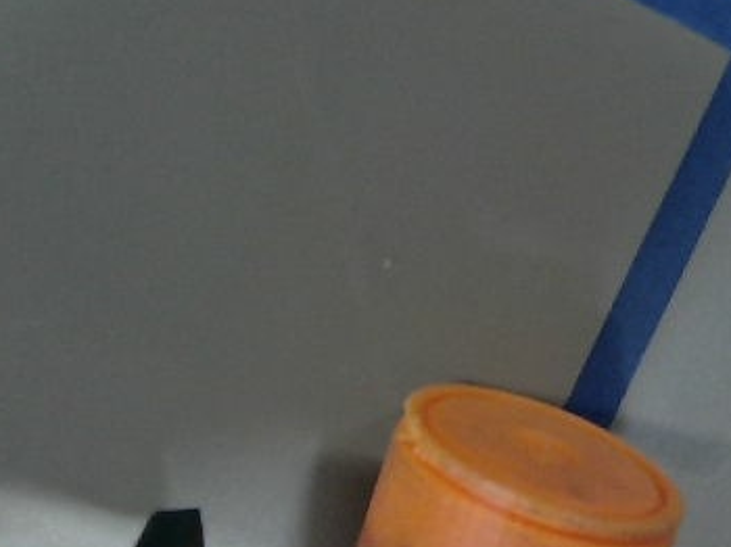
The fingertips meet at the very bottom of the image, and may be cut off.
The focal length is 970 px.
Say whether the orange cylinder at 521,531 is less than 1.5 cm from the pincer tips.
No.
